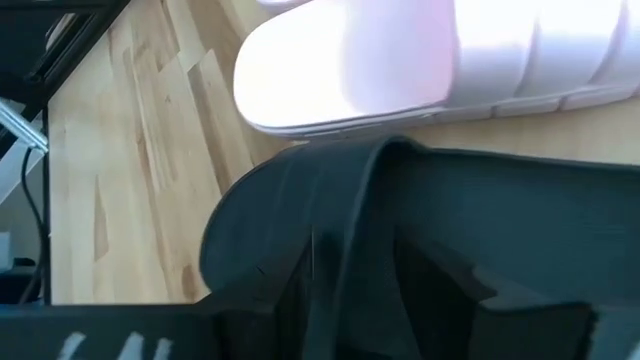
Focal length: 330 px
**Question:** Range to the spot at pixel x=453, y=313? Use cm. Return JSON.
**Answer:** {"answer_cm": 6.7}

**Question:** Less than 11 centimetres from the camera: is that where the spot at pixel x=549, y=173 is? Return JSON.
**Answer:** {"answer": false}

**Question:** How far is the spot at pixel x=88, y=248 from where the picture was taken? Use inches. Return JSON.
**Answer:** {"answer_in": 15.5}

